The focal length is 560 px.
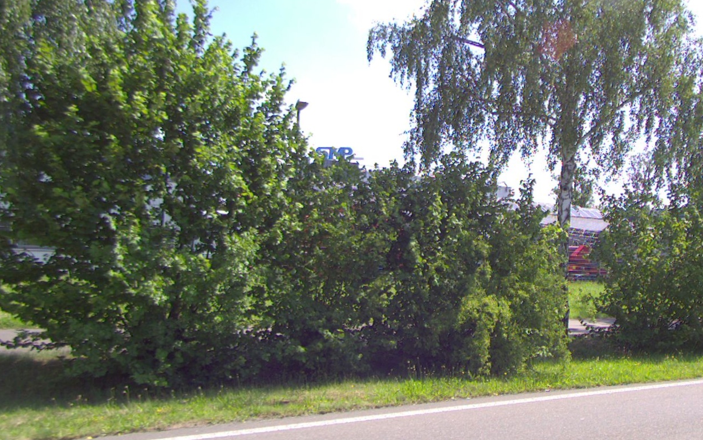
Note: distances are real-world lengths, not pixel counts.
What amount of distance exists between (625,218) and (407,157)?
5293mm

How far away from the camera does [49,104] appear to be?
708 centimetres

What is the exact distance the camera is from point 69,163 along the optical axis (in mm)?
6781

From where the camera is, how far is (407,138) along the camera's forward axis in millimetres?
10463

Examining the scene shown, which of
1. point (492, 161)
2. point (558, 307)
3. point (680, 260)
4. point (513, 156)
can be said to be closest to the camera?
point (558, 307)

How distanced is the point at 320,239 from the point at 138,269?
2.41 metres

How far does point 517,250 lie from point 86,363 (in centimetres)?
620

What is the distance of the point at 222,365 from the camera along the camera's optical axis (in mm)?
7313

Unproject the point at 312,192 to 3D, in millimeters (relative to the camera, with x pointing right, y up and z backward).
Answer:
(-567, 381, -8440)

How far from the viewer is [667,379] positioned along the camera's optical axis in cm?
714

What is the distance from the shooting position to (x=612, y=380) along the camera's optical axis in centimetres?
685

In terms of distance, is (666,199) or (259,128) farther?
(666,199)

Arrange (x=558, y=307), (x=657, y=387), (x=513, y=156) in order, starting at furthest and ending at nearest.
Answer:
(x=513, y=156), (x=558, y=307), (x=657, y=387)

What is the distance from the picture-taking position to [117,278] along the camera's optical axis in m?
6.39

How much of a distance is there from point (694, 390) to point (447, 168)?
185 inches

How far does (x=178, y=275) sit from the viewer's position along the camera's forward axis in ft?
25.4

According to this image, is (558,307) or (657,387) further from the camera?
(558,307)

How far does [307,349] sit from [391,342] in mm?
1181

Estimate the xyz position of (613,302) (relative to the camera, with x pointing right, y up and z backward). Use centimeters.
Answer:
(497, -148, -1017)

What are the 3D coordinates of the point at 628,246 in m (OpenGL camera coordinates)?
(5.23, -0.47, -10.20)

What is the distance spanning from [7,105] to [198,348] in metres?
3.45

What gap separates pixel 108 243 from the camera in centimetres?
715

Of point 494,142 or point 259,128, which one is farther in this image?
point 494,142
